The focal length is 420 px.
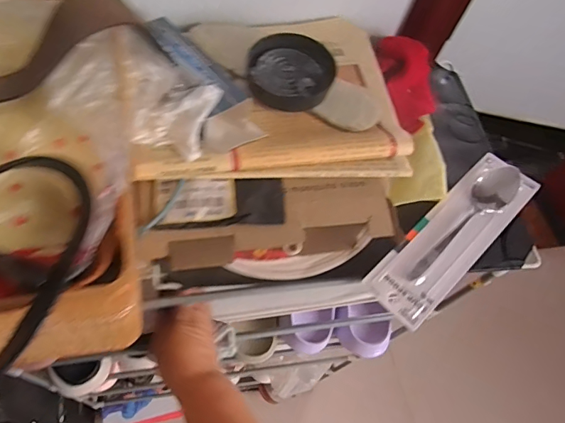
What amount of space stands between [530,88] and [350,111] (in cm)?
176.9

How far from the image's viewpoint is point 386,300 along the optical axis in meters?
0.424

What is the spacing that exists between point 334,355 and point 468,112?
56.2 cm

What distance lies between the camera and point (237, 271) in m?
0.425

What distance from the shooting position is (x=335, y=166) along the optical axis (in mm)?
423

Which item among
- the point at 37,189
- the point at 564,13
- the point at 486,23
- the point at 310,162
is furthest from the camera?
the point at 486,23

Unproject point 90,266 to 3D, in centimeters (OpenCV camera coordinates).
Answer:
(-12.5, 3.6, 26.0)

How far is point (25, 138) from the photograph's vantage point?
263 mm

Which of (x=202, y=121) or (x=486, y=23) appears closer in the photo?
(x=202, y=121)

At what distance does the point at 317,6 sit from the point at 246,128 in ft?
0.856

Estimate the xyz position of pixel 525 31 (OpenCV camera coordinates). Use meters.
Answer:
(0.989, -0.744, 1.868)

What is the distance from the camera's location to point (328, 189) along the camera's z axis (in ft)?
1.373

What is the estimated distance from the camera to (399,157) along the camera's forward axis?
1.452ft

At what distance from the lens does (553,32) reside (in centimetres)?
175.5

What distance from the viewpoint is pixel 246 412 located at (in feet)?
1.236

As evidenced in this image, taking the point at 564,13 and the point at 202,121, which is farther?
the point at 564,13

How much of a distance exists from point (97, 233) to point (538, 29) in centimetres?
205.7

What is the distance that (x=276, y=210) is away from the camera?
0.397 m

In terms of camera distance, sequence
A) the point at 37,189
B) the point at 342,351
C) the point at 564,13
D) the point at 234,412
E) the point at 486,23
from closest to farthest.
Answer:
the point at 37,189 < the point at 234,412 < the point at 342,351 < the point at 564,13 < the point at 486,23

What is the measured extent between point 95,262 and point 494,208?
16.04 inches

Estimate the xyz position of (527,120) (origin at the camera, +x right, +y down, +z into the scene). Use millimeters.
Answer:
(1026, -389, 1931)

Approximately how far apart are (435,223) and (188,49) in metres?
0.324

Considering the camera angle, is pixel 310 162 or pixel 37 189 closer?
pixel 37 189
